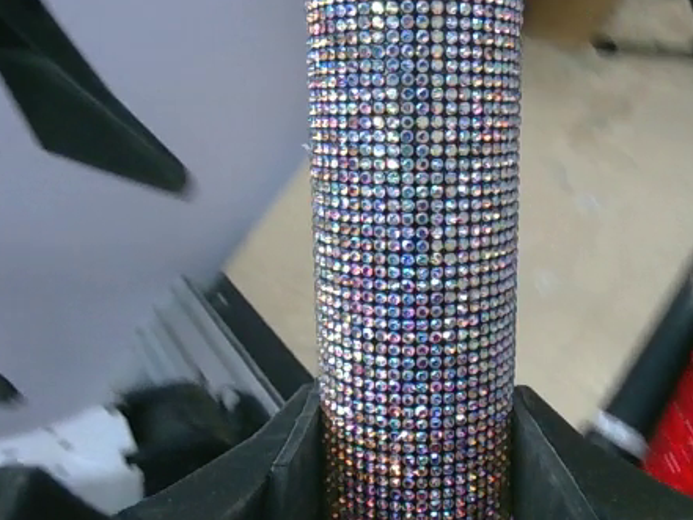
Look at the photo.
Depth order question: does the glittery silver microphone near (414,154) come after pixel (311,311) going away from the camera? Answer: no
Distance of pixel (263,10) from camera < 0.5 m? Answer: no
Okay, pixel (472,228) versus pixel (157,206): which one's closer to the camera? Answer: pixel (472,228)
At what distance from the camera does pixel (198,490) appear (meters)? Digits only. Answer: 0.086
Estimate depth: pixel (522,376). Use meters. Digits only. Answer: 0.478
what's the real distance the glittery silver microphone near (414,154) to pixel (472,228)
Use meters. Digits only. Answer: 0.015
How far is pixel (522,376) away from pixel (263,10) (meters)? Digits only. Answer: 0.448
